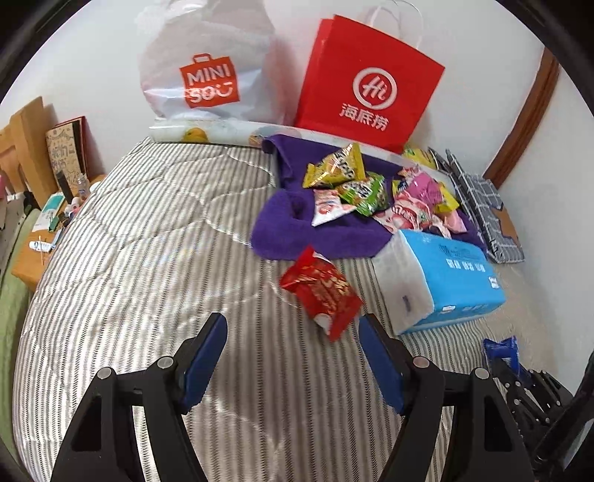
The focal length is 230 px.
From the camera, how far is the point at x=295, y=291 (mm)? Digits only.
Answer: 177
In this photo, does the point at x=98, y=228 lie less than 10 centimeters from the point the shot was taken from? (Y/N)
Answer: N
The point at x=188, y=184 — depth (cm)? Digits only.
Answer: 25.4
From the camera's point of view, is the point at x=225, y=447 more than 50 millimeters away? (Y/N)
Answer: Y
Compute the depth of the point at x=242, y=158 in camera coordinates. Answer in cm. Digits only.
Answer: 31.8
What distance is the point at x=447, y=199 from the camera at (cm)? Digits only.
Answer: 27.4
